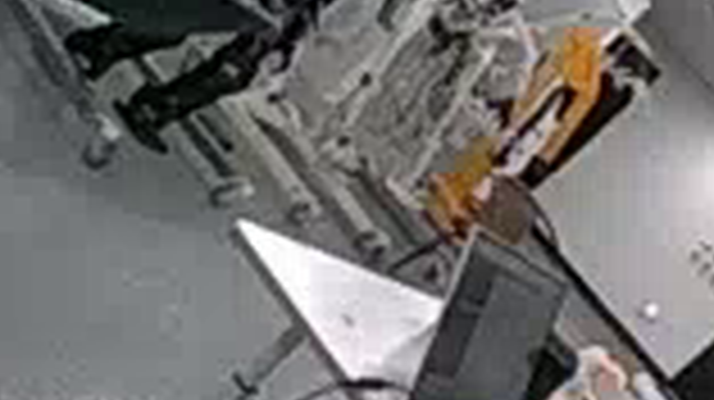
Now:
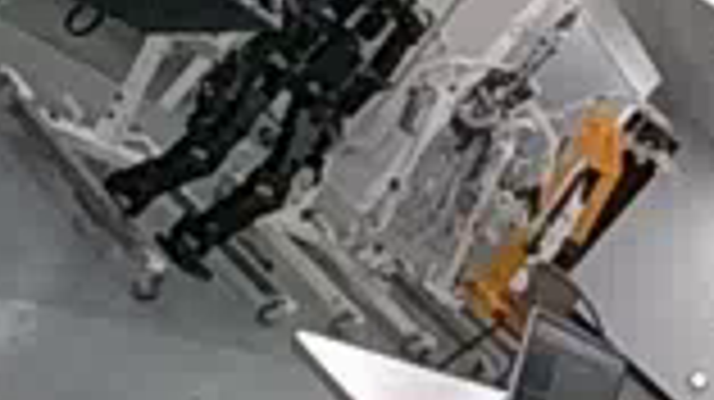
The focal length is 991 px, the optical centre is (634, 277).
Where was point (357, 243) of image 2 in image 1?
[321, 133]
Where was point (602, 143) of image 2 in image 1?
[582, 62]
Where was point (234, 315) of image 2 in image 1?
[186, 193]
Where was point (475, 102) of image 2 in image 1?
[456, 4]
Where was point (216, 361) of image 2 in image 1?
[163, 236]
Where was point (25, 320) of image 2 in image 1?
out of view
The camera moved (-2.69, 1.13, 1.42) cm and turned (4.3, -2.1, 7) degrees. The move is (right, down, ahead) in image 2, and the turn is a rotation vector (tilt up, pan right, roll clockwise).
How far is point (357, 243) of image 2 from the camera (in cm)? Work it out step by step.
Same point in image 1: (321, 133)
Lens distortion: small
With the camera's turn undone = (321, 133) rotated by (-4.3, 2.1, -7) degrees = (352, 245)
Disparity in x = 352 - 357 = -5 px, too small to triangulate
Depth ≈ 512.6 cm
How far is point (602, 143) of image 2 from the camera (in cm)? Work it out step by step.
Same point in image 1: (582, 62)
Lens distortion: small
With the camera's turn undone = (582, 62) rotated by (-4.3, 2.1, -7) degrees = (598, 144)
Disparity in x = 598 - 602 = -4 px, too small to triangulate
Depth ≈ 656.0 cm
